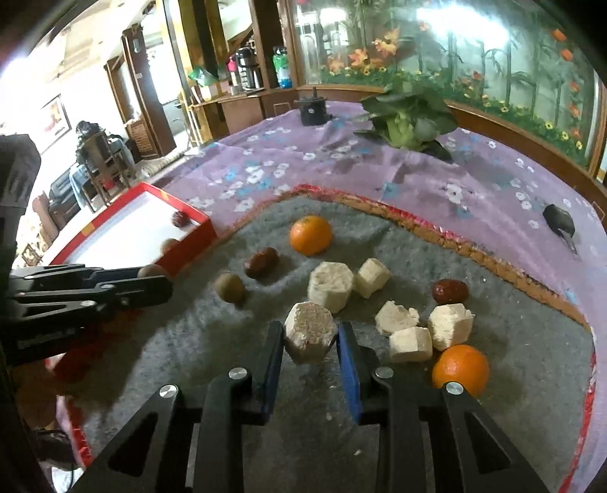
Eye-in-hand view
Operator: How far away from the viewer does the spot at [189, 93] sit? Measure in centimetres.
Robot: Looks like 139 centimetres.
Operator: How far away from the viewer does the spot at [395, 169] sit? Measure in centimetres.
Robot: Looks like 27 centimetres.
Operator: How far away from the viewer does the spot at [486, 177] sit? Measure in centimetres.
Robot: Looks like 26 centimetres.
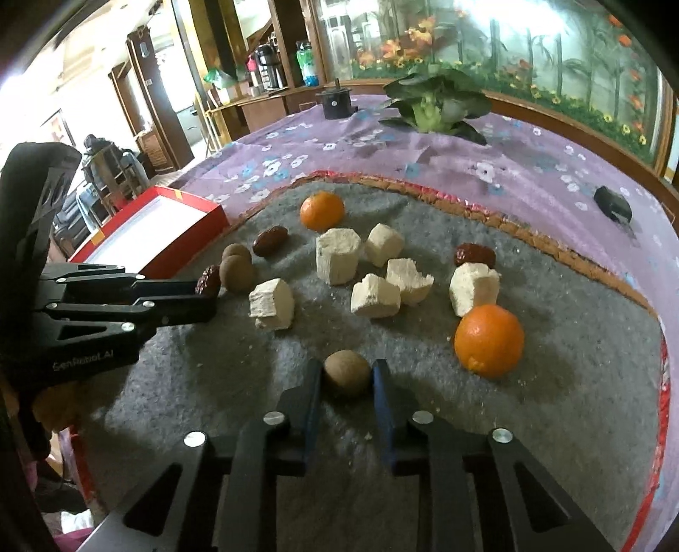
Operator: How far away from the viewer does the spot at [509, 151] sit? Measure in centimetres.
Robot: Looks like 28 centimetres.
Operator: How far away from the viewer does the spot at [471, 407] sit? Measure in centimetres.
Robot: Looks like 11 centimetres.
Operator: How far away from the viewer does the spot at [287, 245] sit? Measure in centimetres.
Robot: Looks like 19 centimetres.
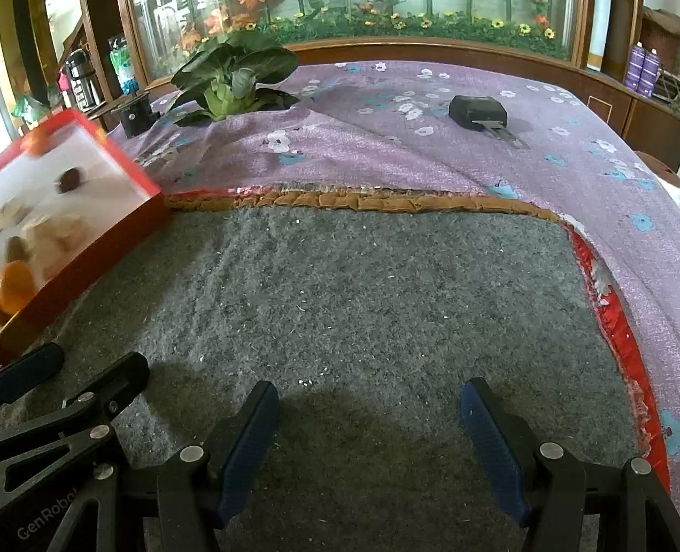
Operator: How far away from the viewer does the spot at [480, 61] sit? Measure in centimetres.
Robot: Looks like 93 centimetres.
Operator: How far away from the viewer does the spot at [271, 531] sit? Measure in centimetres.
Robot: Looks like 9 centimetres.
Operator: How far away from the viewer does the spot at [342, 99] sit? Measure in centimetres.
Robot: Looks like 37 centimetres.
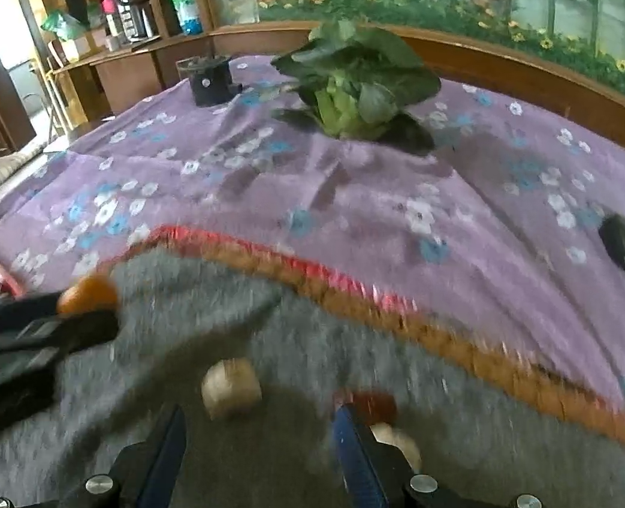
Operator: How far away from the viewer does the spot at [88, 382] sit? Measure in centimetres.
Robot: Looks like 16 centimetres.
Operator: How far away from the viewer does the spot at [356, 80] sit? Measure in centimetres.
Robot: Looks like 30 centimetres.
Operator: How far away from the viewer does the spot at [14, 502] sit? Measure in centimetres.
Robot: Looks like 11 centimetres.
